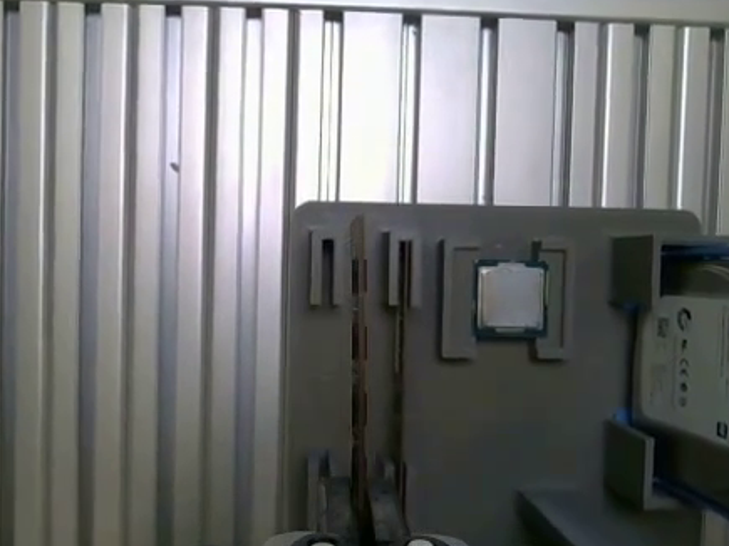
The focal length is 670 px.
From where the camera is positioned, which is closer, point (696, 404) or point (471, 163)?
point (696, 404)

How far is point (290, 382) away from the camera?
1.064ft

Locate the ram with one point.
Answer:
(359, 369)

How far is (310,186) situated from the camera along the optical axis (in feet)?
1.08

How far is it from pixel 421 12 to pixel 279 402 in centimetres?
20.8

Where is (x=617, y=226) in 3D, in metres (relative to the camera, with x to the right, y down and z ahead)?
(0.125, -0.023, 0.341)

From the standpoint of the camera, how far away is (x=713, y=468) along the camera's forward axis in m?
0.28

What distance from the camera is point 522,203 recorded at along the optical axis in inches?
13.42

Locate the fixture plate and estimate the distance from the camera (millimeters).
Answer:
(491, 437), 334 millimeters

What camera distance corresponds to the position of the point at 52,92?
317mm

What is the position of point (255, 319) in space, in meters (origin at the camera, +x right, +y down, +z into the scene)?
(-0.055, 0.023, 0.327)

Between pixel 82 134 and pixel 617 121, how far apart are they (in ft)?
0.88

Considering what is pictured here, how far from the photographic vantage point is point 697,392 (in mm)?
288

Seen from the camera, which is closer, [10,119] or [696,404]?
[696,404]

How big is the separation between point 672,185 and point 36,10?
0.33 metres

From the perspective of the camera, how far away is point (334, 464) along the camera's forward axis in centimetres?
32.0

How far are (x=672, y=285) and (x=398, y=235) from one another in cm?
12.5

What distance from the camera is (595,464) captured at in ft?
1.12

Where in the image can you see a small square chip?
(505,298)
